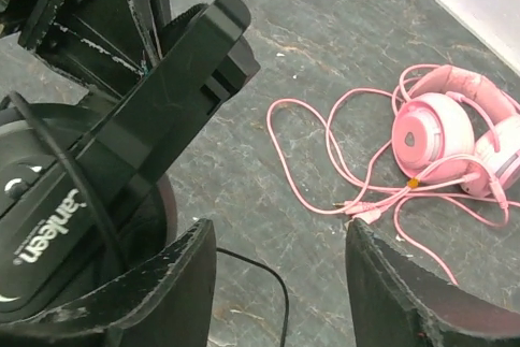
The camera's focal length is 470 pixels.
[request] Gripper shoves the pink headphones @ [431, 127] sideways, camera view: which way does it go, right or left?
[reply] right
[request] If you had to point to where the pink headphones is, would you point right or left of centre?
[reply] right
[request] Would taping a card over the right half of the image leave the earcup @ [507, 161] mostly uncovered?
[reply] no
